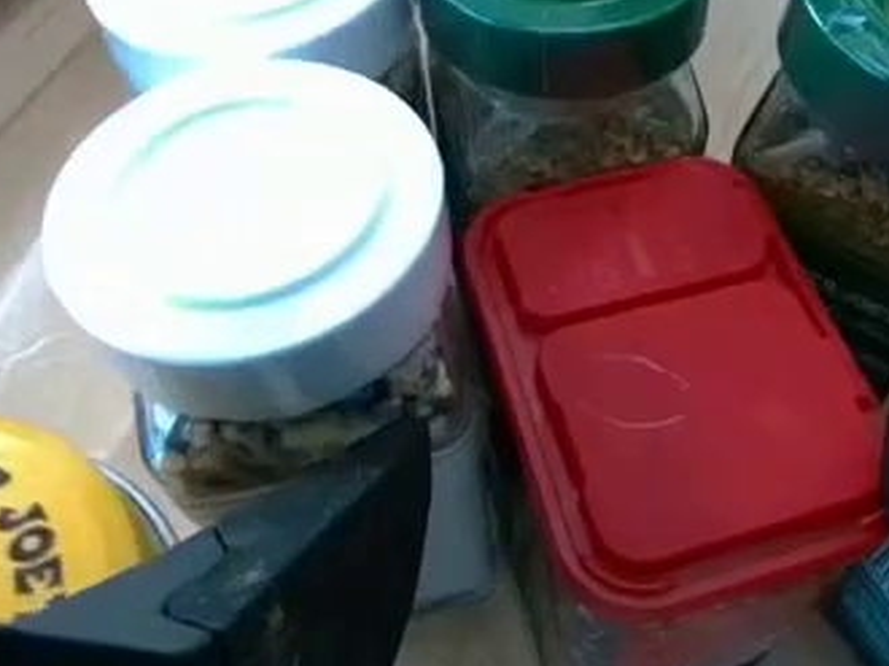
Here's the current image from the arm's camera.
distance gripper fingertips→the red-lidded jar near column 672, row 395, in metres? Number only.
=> 0.008
